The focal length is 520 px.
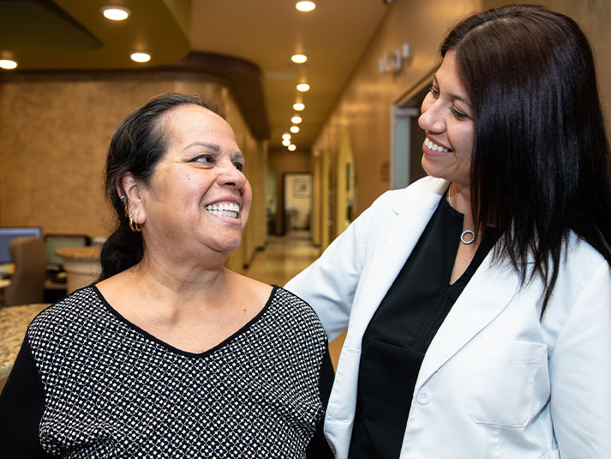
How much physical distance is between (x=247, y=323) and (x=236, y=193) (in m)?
0.32

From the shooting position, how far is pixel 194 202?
46.2 inches

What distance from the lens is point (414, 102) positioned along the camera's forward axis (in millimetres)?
4341

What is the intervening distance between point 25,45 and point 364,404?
558 centimetres

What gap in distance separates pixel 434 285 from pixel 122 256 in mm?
835

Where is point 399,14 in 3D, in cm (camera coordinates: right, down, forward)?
(81, -186, 447)

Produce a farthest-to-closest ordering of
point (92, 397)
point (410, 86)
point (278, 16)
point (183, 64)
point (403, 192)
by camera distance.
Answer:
point (183, 64) → point (278, 16) → point (410, 86) → point (403, 192) → point (92, 397)

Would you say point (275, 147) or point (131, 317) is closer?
point (131, 317)

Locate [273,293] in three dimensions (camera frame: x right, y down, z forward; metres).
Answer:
(-0.08, 0.17, 1.38)

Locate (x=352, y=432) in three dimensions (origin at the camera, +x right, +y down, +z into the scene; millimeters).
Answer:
(120, 519, 1324)

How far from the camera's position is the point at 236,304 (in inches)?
51.7

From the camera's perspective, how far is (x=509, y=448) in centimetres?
109

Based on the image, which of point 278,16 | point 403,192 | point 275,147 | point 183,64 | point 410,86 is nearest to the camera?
point 403,192

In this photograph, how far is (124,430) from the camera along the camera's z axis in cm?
107

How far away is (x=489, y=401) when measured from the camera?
1066 millimetres

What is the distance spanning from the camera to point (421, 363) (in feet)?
3.85

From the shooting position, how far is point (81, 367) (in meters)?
1.10

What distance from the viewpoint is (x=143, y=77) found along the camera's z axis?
6.74 m

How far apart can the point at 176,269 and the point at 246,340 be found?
239 mm

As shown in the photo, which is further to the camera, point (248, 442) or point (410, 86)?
point (410, 86)

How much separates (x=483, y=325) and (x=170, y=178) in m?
0.77

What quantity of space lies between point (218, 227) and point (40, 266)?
4.63 m

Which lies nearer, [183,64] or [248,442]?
[248,442]
